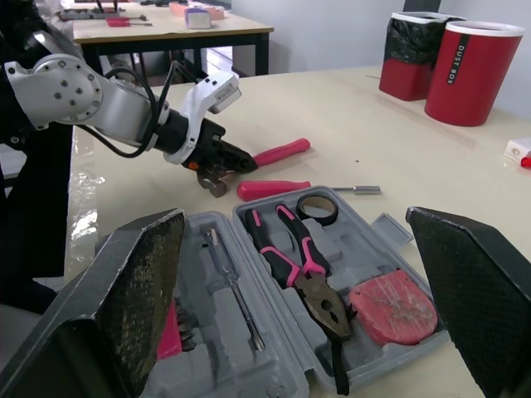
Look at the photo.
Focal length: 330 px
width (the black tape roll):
4.2 cm.
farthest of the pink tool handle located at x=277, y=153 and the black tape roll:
The pink tool handle.
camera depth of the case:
21.6 cm.
